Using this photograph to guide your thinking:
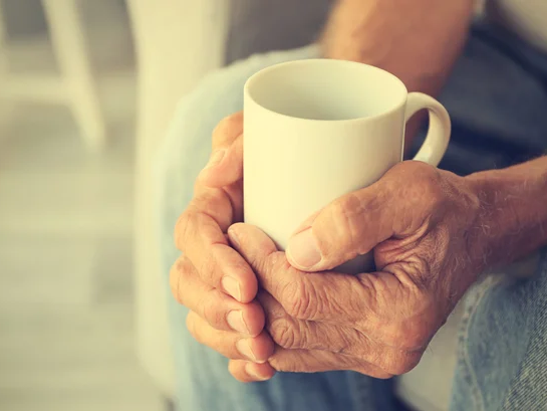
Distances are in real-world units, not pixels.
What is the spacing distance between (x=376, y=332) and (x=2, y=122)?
161 cm

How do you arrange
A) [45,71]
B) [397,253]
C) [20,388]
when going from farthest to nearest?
[45,71] → [20,388] → [397,253]

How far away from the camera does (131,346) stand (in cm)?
107

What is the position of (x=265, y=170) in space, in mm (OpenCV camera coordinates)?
(-5, -23, 394)

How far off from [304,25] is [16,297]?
0.72 meters

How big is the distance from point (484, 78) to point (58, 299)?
2.81ft

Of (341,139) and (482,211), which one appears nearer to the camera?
(341,139)

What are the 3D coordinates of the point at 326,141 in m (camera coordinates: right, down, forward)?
(0.03, -0.04, 0.36)

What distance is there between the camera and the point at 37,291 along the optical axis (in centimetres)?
115

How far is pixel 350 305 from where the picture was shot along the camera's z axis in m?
0.43

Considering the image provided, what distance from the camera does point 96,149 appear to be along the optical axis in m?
1.66

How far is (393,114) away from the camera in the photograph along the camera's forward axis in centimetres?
38

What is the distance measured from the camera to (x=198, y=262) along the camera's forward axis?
46cm

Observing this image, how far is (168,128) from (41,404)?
19.9 inches

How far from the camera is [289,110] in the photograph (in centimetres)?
45

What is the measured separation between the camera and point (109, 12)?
2.38m

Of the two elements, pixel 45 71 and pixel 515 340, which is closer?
pixel 515 340

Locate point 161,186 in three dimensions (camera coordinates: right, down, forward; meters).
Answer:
(-0.12, -0.02, 0.63)

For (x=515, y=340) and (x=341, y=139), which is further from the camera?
(x=515, y=340)

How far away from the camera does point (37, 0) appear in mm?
2167

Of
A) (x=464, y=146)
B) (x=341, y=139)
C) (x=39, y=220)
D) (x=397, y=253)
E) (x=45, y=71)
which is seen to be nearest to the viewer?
(x=341, y=139)

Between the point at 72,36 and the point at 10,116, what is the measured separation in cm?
35

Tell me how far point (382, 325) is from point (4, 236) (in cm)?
108
